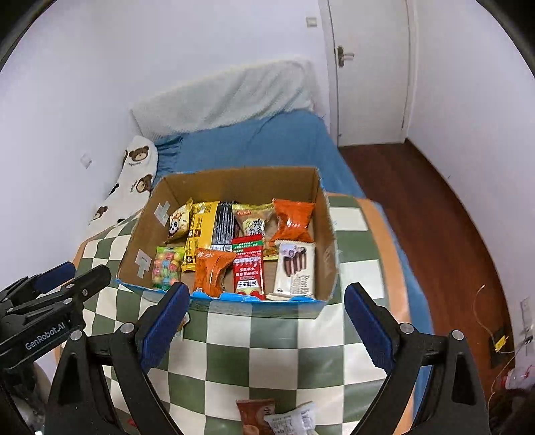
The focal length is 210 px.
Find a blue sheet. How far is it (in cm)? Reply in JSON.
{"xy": [296, 138], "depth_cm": 110.9}
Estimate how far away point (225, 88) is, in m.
1.253
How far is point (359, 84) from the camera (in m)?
1.437
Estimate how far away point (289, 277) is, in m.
0.347
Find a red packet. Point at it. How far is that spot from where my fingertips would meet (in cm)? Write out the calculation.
Where the fingertips would meet: at (271, 281), depth ≈ 12.9 cm
Red packet: at (247, 248), depth ≈ 38.2 cm
Forward = object depth - fingertip depth = 38.2 - 12.9 = 25.3 cm
Right of the fingertips ≈ -4.2 cm
Down from the fingertips ≈ 0.8 cm
Total distance = sqrt(forward^2 + right^2 + down^2) = sqrt(25.3^2 + (-4.2)^2 + 0.8^2) = 25.7 cm
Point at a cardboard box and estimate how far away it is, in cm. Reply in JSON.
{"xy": [294, 183], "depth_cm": 42.3}
